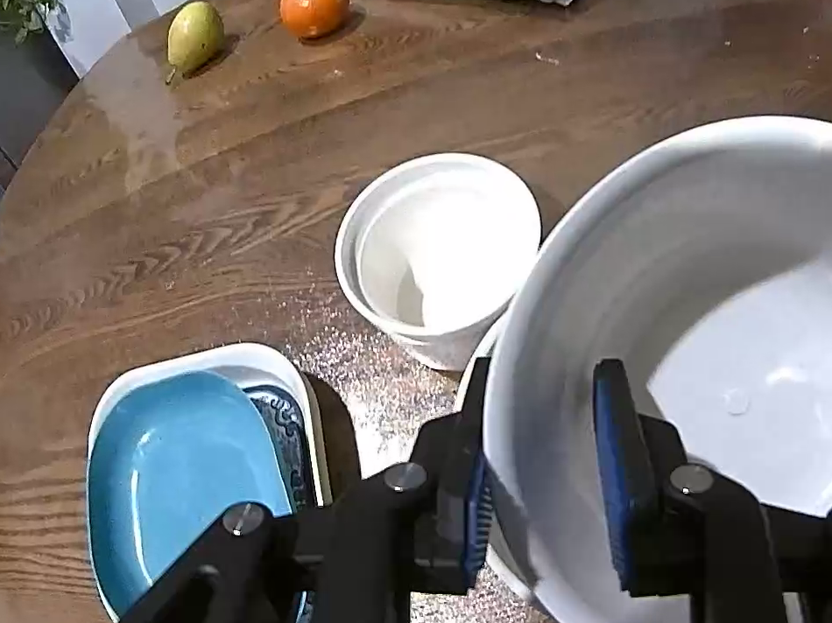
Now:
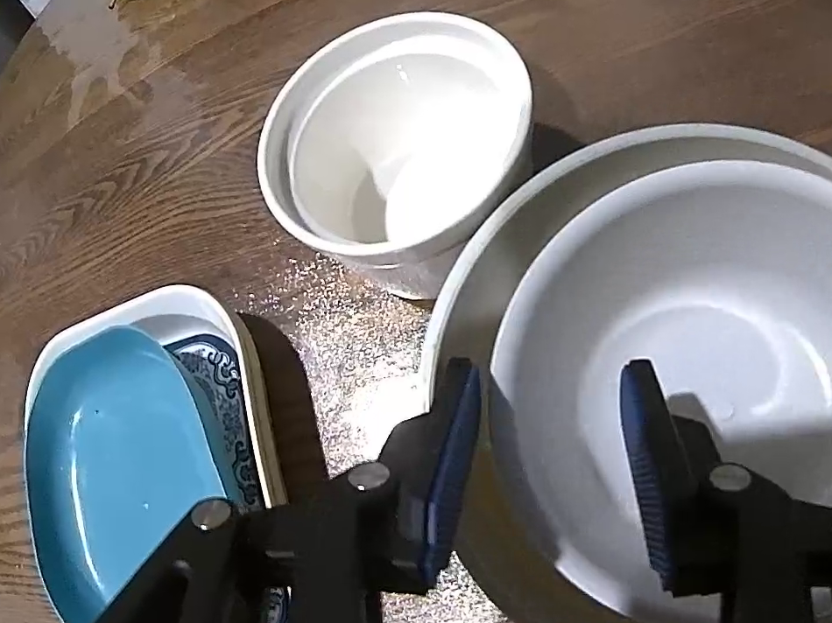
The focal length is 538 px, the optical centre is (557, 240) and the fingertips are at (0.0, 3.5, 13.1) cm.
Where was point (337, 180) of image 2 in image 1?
[389, 273]
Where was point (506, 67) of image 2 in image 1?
[521, 202]
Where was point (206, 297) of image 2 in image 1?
[276, 355]
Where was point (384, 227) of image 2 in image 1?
[422, 314]
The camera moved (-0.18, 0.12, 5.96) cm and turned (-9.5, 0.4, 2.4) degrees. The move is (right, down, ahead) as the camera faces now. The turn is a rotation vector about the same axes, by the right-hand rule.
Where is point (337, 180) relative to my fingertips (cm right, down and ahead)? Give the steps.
Same point in image 1: (389, 273)
Lens distortion: too large to triangulate
Depth: about 17.8 cm
Right of the camera: about -7.8 cm
Down from the camera: about -2.1 cm
From the fingertips = (right, down, depth) - fingertips = (-7.8, -2.1, 17.8) - (0.0, 3.5, 13.1) = (-7.8, -5.6, 4.7) cm
Between the fingers? no
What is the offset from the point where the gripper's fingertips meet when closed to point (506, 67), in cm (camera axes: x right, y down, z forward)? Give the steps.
Same point in image 1: (521, 202)
Lens distortion: too large to triangulate
Depth: about 15.1 cm
Right of the camera: about -1.5 cm
Down from the camera: about -5.0 cm
From the fingertips = (right, down, depth) - fingertips = (-1.5, -5.0, 15.1) - (0.0, 3.5, 13.1) = (-1.5, -8.5, 2.0) cm
Between the fingers? no
